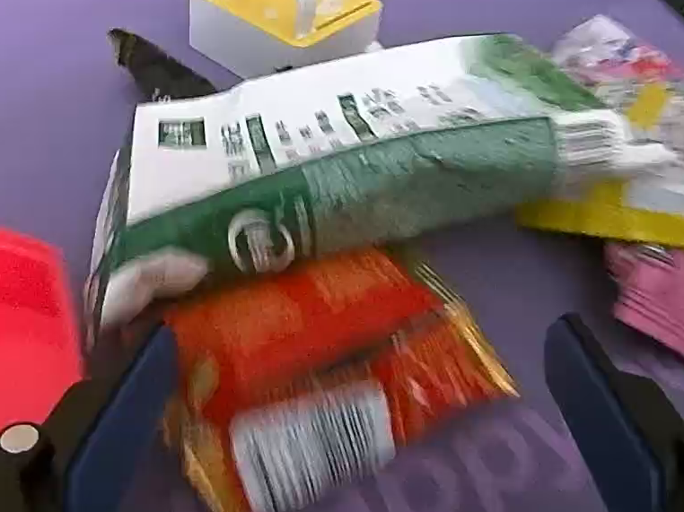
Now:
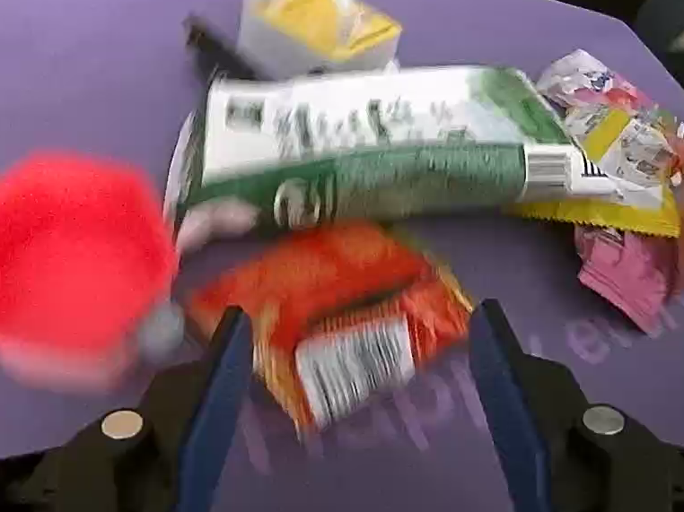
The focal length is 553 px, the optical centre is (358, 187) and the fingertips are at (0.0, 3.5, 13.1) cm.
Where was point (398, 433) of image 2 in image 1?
out of view
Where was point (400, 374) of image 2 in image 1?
[375, 459]
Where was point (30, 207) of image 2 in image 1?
out of view
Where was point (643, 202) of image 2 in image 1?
out of view
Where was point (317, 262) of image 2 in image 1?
[279, 306]
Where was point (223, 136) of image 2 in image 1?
[153, 168]
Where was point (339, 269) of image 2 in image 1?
[308, 314]
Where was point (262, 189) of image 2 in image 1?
[208, 224]
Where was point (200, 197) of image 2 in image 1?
[127, 252]
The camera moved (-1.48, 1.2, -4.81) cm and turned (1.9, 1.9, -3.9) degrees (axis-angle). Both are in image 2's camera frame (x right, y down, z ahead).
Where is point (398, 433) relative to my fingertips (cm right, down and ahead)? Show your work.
In image 1: out of view, so can't triangulate
Depth by eye ≈ 15.7 cm
Right of the camera ≈ 1.2 cm
Down from the camera ≈ 7.6 cm
Offset = (right, down, depth) − fingertips = (1.2, 7.6, 15.7) − (0.0, 3.5, 13.1) = (1.2, 4.1, 2.6) cm
Would the fingertips close on that exact spot? no
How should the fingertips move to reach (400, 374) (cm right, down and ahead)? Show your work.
In image 1: (375, 459)
Lens distortion: too large to triangulate
Depth by eye ≈ 15.5 cm
Right of the camera ≈ 1.2 cm
Down from the camera ≈ 5.5 cm
Offset = (right, down, depth) − fingertips = (1.2, 5.5, 15.5) − (0.0, 3.5, 13.1) = (1.2, 2.0, 2.4) cm
Would the fingertips close on that exact spot? no
